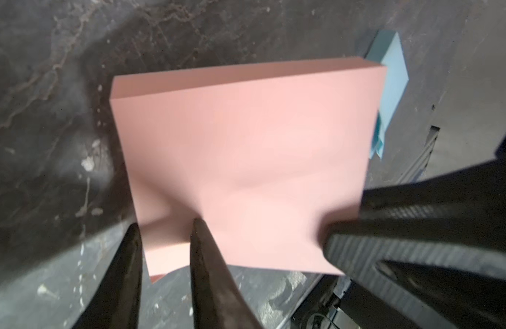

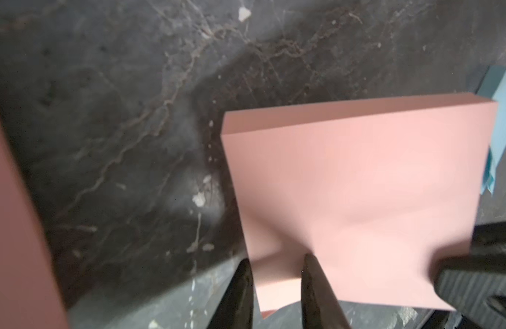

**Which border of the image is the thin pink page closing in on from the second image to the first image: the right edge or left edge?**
left edge

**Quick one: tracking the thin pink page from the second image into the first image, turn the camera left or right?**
left

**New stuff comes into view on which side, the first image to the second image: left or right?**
left

